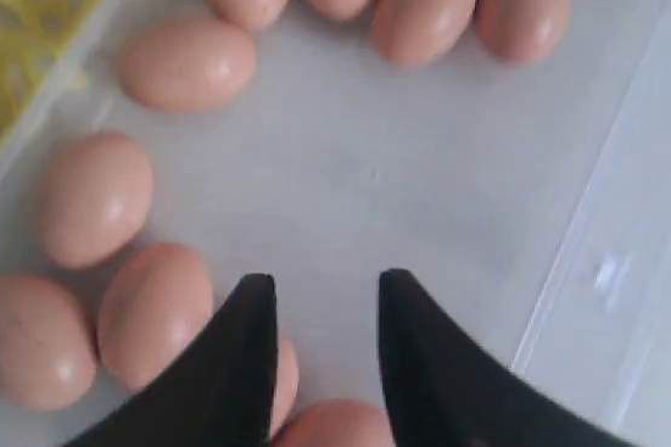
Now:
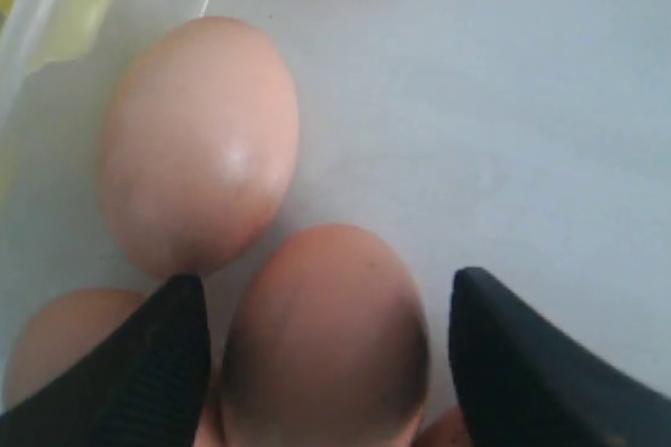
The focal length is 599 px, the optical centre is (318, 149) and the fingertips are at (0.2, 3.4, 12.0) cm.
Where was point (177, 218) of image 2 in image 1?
[80, 237]
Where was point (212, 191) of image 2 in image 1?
[101, 223]
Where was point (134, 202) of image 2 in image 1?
[57, 228]
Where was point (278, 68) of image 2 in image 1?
[143, 161]
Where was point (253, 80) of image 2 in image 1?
[129, 168]
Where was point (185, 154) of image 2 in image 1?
[89, 204]
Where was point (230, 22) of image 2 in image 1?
[119, 137]
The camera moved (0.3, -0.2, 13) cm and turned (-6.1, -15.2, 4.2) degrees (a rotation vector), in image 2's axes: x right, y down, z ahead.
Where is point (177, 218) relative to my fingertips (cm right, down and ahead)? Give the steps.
Same point in image 1: (80, 237)
Lens distortion: small
With the camera's turn undone = (80, 237) rotated by (6.1, 15.2, -4.2) degrees = (256, 179)
Parallax in x = 256 - 177 = 79 px
Pixels from centre = 256 - 318 = -62 px
Depth = (focal length * move right - pixels from centre * move ahead) / parallax = (599 * 0.3 - (-62) * 13) / 79 = (179.7 - (-806)) / 79 = 985.7 / 79 = 12.5 cm
Right of the camera = (x - centre x) * depth / focal length = (177 - 318) * 12.5 / 599 = -2.9 cm
Down from the camera = (y - centre y) * depth / focal length = (218 - 149) * 12.5 / 599 = 1.4 cm
Offset = (right, down, depth) - fingertips = (-2.9, 1.4, 12.5) - (0.2, 3.4, 12.0) = (-3.1, -2.0, 0.5) cm
Between the fingers? maybe
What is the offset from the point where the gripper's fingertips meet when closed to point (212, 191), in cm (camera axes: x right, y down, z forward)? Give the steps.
Same point in image 1: (101, 223)
Lens distortion: small
With the camera's turn undone = (101, 223) rotated by (6.1, 15.2, -4.2) degrees = (273, 165)
Parallax in x = 273 - 212 = 61 px
Pixels from centre = 273 - 318 = -45 px
Depth = (focal length * move right - pixels from centre * move ahead) / parallax = (599 * 0.3 - (-45) * 13) / 61 = (179.7 - (-585)) / 61 = 764.7 / 61 = 12.5 cm
Right of the camera = (x - centre x) * depth / focal length = (212 - 318) * 12.5 / 599 = -2.2 cm
Down from the camera = (y - centre y) * depth / focal length = (191 - 149) * 12.5 / 599 = 0.9 cm
Offset = (right, down, depth) - fingertips = (-2.2, 0.9, 12.5) - (0.2, 3.4, 12.0) = (-2.4, -2.5, 0.5) cm
Between the fingers? no
